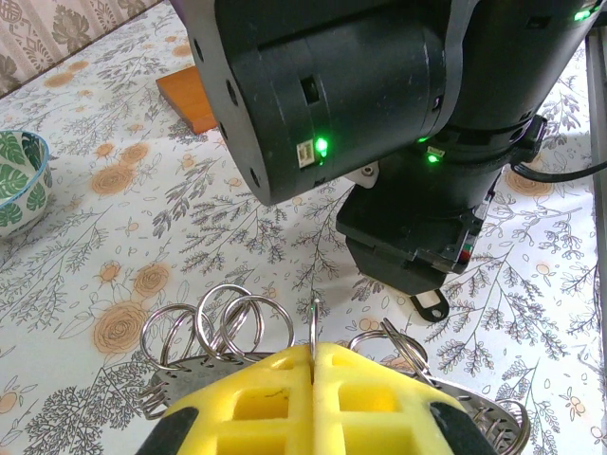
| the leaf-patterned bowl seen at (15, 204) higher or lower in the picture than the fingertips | Higher |
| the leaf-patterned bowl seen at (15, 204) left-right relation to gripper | Left |
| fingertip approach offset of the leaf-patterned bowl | 199 millimeters |
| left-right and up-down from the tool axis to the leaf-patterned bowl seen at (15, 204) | 234 millimeters to the left, then 38 millimeters down |
